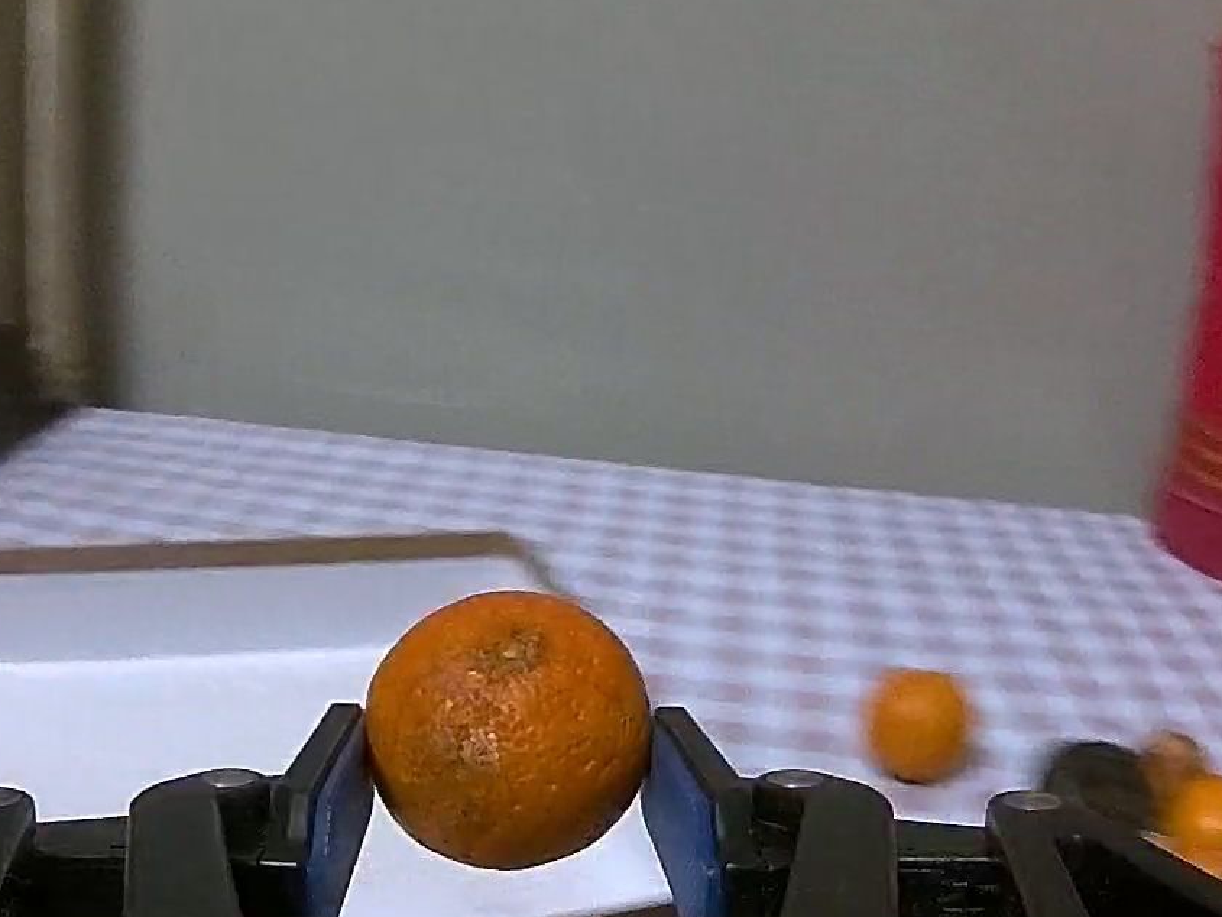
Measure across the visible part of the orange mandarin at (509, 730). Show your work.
Real size: about 3.7 cm
Edges: (371, 765), (647, 696)
Apparent size = sqrt((647 - 371)^2 + (765 - 696)^2) = 284 px
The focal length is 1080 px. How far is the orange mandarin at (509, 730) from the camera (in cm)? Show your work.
Distance = focal length * real size / apparent size = 1080 * 3.7 / 284 = 14.1 cm
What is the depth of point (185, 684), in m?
0.36
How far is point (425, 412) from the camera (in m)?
0.70
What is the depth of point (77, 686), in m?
0.35
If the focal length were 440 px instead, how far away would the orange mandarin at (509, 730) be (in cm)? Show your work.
Distance = focal length * real size / apparent size = 440 * 3.7 / 284 = 5.7 cm
